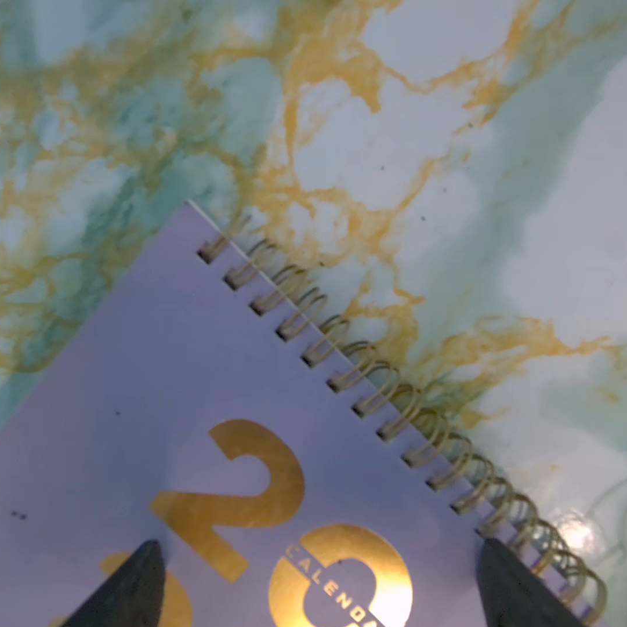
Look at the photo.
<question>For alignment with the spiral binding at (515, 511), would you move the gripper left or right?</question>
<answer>right</answer>
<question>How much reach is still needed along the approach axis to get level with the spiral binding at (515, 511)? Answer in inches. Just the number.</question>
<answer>0.6</answer>
